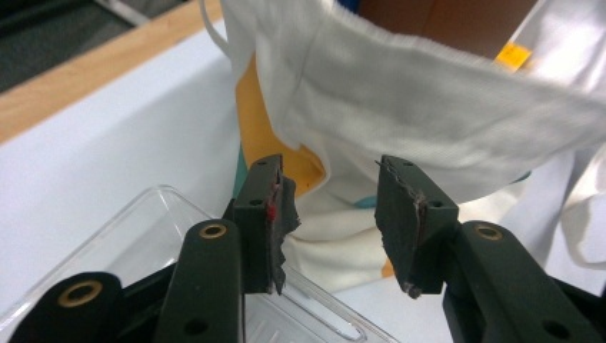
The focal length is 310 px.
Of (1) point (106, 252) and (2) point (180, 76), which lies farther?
(2) point (180, 76)

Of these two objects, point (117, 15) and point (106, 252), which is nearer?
point (106, 252)

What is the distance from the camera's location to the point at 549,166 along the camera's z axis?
0.285 metres

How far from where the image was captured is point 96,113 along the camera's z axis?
0.923 ft

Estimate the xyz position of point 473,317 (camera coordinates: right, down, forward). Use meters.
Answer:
(0.036, 0.031, 0.065)

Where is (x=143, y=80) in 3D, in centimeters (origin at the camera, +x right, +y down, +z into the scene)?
(-16.1, -9.2, 31.1)

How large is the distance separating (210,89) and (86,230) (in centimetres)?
16.7

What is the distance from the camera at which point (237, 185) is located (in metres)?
0.236

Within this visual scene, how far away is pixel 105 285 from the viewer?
57mm

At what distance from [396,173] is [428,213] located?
2.1cm

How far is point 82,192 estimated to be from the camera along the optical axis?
235 mm

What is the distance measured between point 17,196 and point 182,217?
0.405ft

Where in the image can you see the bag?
(429, 92)

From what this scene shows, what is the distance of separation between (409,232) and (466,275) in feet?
0.058

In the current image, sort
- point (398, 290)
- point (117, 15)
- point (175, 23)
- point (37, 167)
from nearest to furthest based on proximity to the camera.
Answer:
point (398, 290) < point (37, 167) < point (175, 23) < point (117, 15)

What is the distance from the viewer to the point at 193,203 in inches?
8.90

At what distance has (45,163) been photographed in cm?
24.6

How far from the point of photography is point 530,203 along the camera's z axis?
0.259 metres
